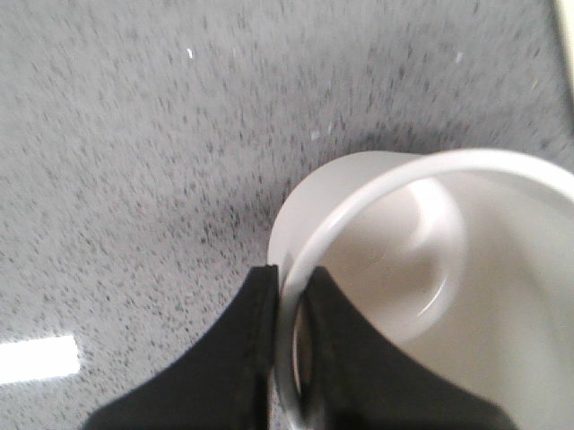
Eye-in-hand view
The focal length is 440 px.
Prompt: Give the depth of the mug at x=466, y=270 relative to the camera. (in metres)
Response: 0.183 metres.

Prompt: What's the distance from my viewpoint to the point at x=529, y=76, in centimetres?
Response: That's 21.4 centimetres.

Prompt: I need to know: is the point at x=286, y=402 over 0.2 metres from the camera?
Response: no

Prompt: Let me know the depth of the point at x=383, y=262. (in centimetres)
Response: Depth: 19.7 centimetres.

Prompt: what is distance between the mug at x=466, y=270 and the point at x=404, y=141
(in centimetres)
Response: That's roughly 7.2 centimetres.

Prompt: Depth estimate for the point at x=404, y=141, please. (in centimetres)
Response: Roughly 22.3 centimetres from the viewpoint.

